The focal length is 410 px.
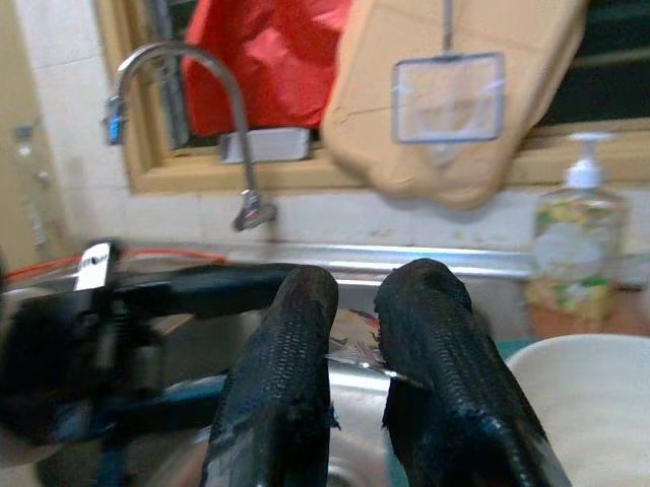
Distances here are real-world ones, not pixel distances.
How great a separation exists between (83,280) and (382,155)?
0.460 m

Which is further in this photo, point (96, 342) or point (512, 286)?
point (512, 286)

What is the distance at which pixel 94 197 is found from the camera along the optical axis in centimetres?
82.6

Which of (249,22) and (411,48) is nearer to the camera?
(411,48)

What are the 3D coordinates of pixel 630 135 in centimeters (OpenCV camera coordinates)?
(38.6, -13.1, 51.5)

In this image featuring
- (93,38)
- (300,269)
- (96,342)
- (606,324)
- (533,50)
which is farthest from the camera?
(93,38)

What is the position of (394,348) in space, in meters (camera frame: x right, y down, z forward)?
(0.013, 0.020, 0.076)

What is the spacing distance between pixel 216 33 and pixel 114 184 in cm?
36.0

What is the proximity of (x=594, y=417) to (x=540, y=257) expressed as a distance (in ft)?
0.826

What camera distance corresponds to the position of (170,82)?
0.756m

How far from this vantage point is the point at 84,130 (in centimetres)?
79.4

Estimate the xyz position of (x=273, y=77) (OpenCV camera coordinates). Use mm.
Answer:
(-82, -261, 659)

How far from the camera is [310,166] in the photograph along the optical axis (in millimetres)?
654

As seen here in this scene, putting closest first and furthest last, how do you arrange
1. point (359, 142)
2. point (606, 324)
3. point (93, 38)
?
point (606, 324), point (359, 142), point (93, 38)

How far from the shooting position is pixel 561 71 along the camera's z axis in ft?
1.651

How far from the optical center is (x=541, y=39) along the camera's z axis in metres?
0.485

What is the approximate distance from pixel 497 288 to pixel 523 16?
327 millimetres

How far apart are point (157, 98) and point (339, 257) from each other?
18.51 inches

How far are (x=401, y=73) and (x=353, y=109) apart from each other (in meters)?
0.095

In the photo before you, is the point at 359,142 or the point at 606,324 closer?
the point at 606,324

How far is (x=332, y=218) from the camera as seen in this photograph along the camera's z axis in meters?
0.645

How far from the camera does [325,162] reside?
0.648 metres

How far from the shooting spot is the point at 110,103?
1.677ft
